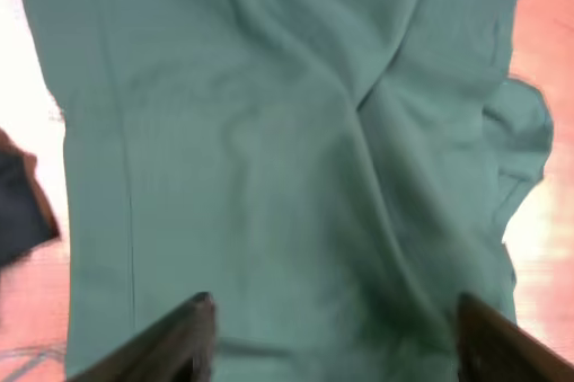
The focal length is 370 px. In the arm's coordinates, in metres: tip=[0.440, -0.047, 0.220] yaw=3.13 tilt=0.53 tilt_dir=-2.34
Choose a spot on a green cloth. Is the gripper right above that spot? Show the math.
Green cloth: at (308, 140)
Going straight down, the gripper lands at: (233, 199)
Gap right in the picture ≈ 0.065 m
Gap up in the picture ≈ 0.051 m
Picture right, in the arm's axes = (cos(yaw), sin(yaw)) = (cos(3.13), sin(3.13)) = (-1.000, 0.012)
Picture up, in the arm's axes = (-sin(yaw), cos(yaw)) = (-0.012, -1.000)
Move = gap right × picture right + gap up × picture up = 0.065 × (-1.000, 0.012) + 0.051 × (-0.012, -1.000) = (-0.066, -0.050) m
New position = tip + move = (0.440, -0.047) + (-0.066, -0.050) = (0.374, -0.097) m
Length of the move = √((-0.066)² + (-0.050)²) = 0.083 m
Lined up (within 0.02 m)? 0.083 ≥ 0.02, so no
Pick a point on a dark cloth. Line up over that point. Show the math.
Dark cloth: at (12, 225)
Going straight down, the gripper lands at: (233, 199)
Gap right in the picture ≈ -0.143 m
Gap up in the picture ≈ -0.010 m
Picture right, in the arm's axes = (cos(yaw), sin(yaw)) = (cos(3.13), sin(3.13)) = (-1.000, 0.012)
Picture up, in the arm's axes = (-sin(yaw), cos(yaw)) = (-0.012, -1.000)
Move = gap right × picture right + gap up × picture up = -0.143 × (-1.000, 0.012) + (-0.010) × (-0.012, -1.000) = (0.143, 0.008) m
New position = tip + move = (0.440, -0.047) + (0.143, 0.008) = (0.583, -0.039) m
Length of the move = √(0.143² + 0.008²) = 0.143 m
Lined up to begin with (within 0.02 m)? 0.143 ≥ 0.02, so no
